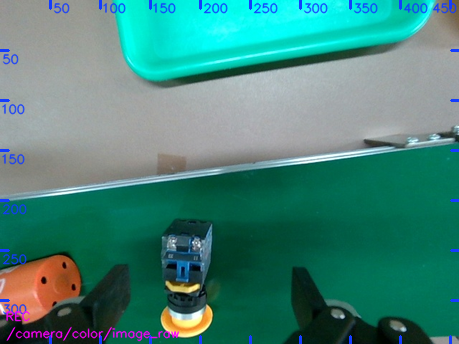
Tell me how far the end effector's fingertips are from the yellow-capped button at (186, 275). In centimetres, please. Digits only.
2.3
